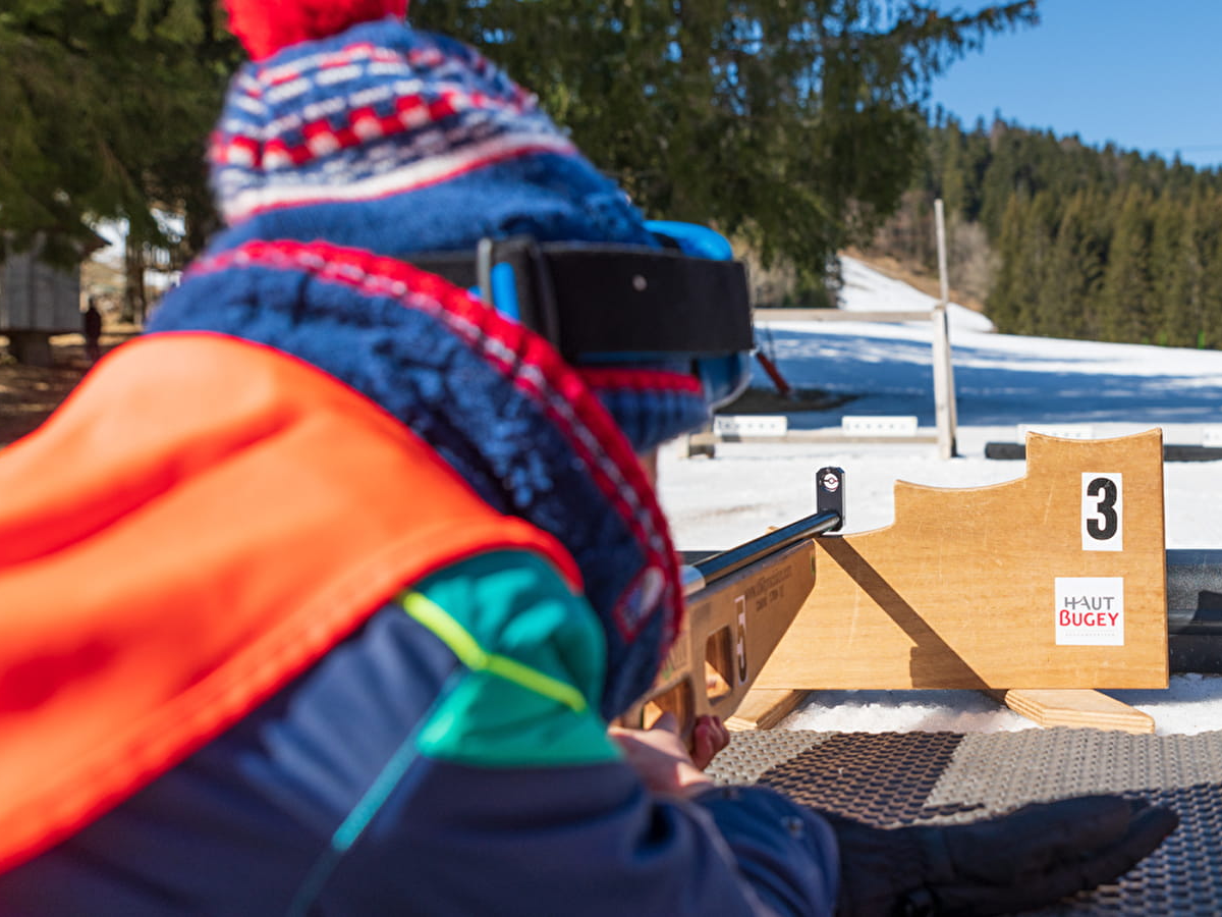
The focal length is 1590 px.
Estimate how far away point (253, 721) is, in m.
0.644
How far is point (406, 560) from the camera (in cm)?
63.6
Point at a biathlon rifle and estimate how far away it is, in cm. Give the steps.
Position in the image: (738, 615)
Opposite edges: (651, 723), (841, 469)
Span in pixels = √((841 - 651)² + (723 - 469)²) = 317 px
Real span ≈ 25.1 cm
Depth = focal length · real span / span in pixels = 1590 · 25.1 / 317 = 125.9 cm
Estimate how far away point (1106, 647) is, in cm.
159.5
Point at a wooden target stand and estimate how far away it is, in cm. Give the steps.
Position in the image: (996, 593)
Opposite edges: (732, 716), (1164, 544)
Span in pixels = √((1164 - 732)² + (716 - 544)²) = 465 px
Real span ≈ 47.2 cm
Depth = focal length · real span / span in pixels = 1590 · 47.2 / 465 = 161.4 cm
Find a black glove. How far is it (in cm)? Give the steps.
Position in the image: (993, 857)
Opposite edges: (841, 880), (1178, 822)
Span in pixels = √((1178 - 841)² + (880 - 822)²) = 342 px
Real span ≈ 21.9 cm
Depth = focal length · real span / span in pixels = 1590 · 21.9 / 342 = 101.8 cm
